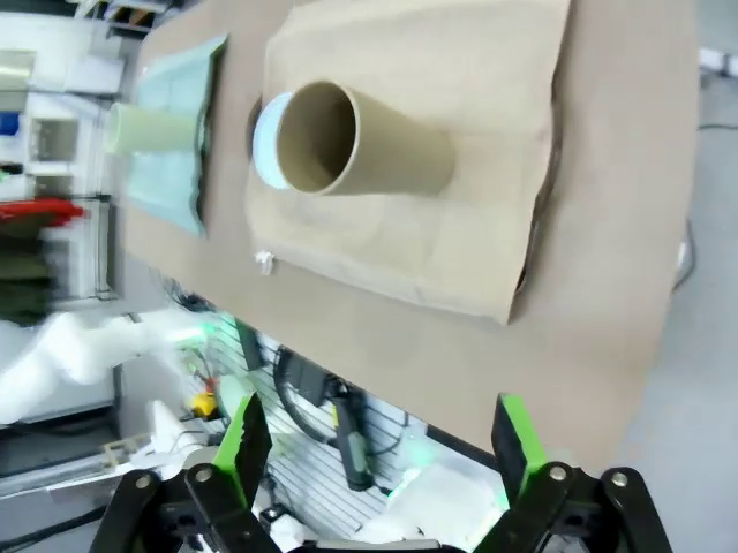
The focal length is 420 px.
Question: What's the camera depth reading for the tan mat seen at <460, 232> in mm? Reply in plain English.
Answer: Looks like 390 millimetres.

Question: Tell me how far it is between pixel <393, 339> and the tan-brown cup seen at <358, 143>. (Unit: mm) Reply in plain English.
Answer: Straight line: 263 millimetres.

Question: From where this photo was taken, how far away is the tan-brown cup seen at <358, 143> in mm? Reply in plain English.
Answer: I'd estimate 258 millimetres.

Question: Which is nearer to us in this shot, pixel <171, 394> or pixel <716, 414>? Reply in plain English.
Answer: pixel <716, 414>

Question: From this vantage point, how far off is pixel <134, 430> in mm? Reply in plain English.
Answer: The depth is 3804 millimetres.

